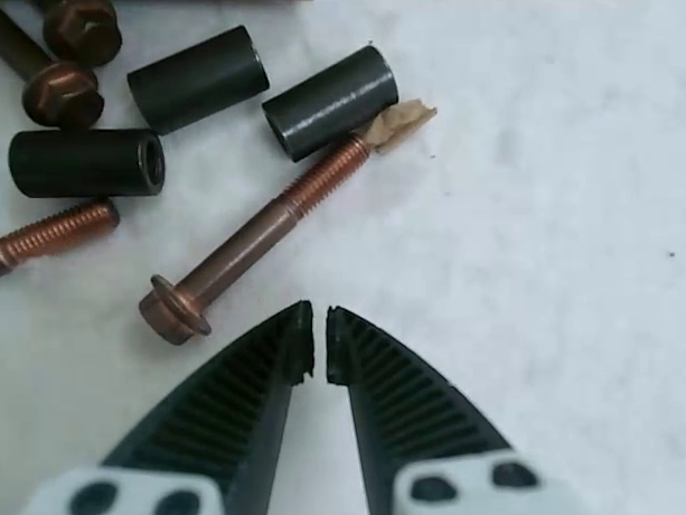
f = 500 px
1. Determine the distance from the long bolt located at 259,232 to the sleeve located at 330,102.
1.6 inches.
2. Distance between the surface at 103,247 and the surface at 358,56 please
3.6 inches.
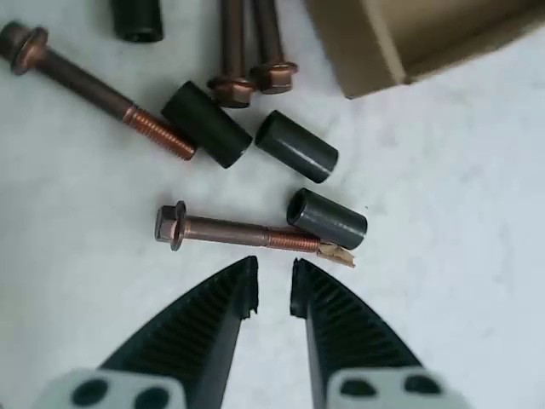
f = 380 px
3. Determine the distance from the bolt located at 229,231 to the sleeve located at 327,219.
1.8 inches.
4. Distance between the surface at 220,185 and the surface at 439,300 please
5.6 inches.
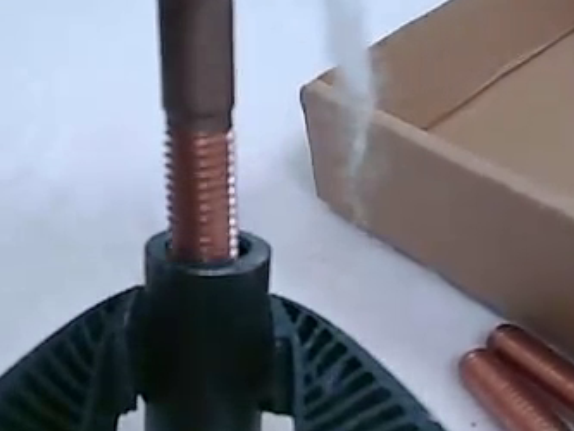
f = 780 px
5. Determine the distance from the surface at 33,50 to the black sleeve located at 207,362.
12.2 inches.
6. Distance between the surface at 355,300 and the surface at 169,276 please
4.6 inches.
